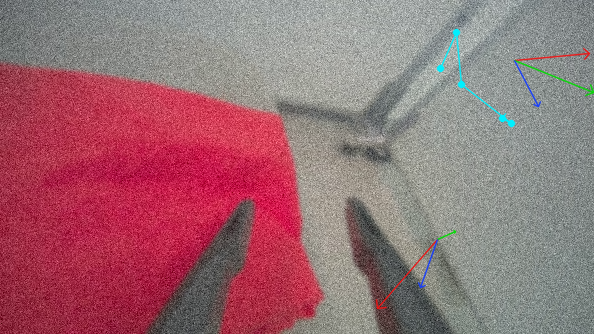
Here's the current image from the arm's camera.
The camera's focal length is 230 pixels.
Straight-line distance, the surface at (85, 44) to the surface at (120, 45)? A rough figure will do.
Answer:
3 centimetres.
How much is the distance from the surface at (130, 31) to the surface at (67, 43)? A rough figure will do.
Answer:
7 centimetres.
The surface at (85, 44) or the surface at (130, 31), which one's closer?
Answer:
The surface at (85, 44).
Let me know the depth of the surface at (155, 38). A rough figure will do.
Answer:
25 centimetres.
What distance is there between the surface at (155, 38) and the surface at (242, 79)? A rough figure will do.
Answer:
10 centimetres.
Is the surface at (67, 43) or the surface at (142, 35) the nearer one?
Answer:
The surface at (67, 43).
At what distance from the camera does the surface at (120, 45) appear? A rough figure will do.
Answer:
22 centimetres.
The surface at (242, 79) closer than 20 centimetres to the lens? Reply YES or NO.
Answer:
NO.
